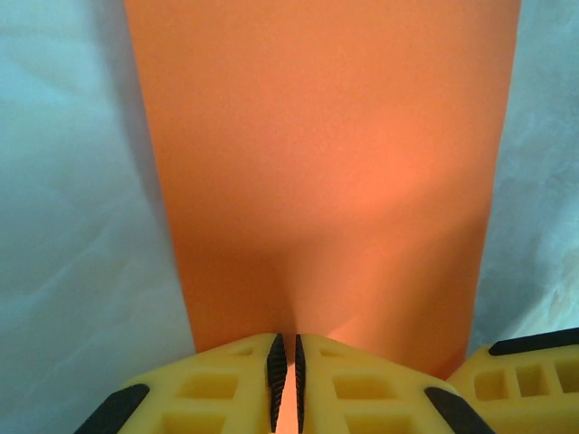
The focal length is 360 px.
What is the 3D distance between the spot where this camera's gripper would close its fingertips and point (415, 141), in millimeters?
67

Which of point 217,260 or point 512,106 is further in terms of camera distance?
point 512,106

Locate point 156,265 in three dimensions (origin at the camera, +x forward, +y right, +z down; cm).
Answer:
(7.2, -2.6, 0.9)

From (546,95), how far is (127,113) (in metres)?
0.14

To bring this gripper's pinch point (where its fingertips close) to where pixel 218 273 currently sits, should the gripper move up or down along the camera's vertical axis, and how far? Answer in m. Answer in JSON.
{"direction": "up", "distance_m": 0.022}

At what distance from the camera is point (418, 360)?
0.409 ft

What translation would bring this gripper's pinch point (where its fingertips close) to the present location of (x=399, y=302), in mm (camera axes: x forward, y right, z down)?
(18, 36, -8)

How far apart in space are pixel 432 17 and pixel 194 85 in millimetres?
65

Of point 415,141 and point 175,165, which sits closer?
point 175,165

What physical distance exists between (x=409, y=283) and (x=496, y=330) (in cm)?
6.9

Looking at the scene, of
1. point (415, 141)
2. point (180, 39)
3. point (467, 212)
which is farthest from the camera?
point (467, 212)

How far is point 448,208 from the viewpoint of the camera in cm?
11.3

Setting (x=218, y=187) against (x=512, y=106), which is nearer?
(x=218, y=187)

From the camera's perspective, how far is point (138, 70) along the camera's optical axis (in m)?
0.06

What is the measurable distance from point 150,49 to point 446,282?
0.11 meters

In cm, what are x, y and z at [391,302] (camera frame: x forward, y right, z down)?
(11.0, 3.3, 2.5)

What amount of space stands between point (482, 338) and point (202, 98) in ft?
0.47

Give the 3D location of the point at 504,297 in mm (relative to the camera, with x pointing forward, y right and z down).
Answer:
(146, 92, 32)

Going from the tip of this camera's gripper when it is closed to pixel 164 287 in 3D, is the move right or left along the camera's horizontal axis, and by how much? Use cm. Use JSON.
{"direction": "left", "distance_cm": 2.6}

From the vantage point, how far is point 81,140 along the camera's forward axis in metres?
0.06

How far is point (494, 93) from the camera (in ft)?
0.36

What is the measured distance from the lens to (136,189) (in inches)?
2.62

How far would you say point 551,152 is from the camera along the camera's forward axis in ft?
0.45

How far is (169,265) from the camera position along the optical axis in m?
0.07

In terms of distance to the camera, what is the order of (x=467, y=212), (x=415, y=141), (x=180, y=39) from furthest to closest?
(x=467, y=212) → (x=415, y=141) → (x=180, y=39)

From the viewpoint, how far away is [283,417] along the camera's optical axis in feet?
0.33
